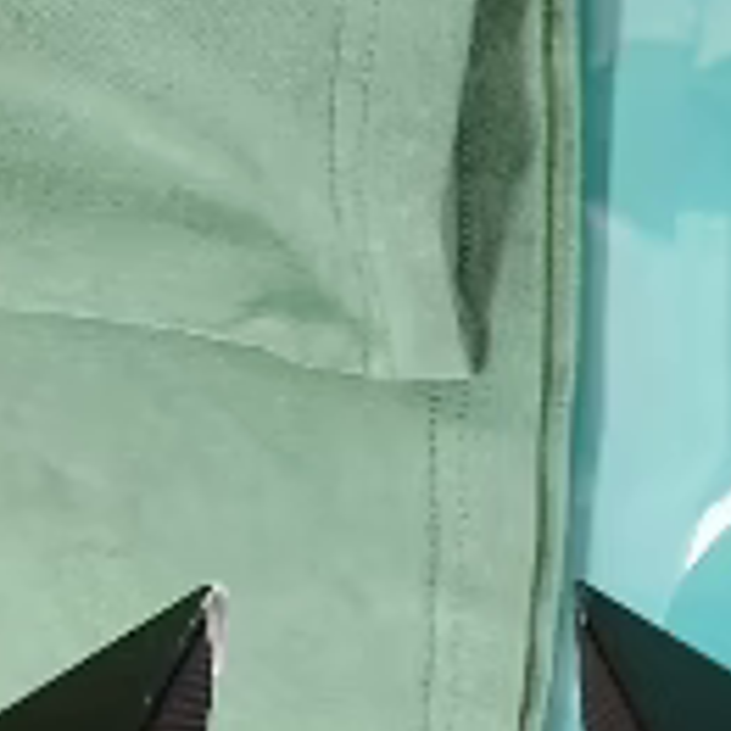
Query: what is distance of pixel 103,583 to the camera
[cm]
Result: Approximately 28.9 centimetres.
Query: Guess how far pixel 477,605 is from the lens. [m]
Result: 0.263 metres, roughly.
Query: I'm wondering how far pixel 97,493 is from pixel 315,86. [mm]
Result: About 107 millimetres apart.
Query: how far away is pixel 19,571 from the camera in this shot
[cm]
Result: Somewhere near 29.4 centimetres.
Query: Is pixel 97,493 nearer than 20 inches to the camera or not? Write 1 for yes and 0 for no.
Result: 1
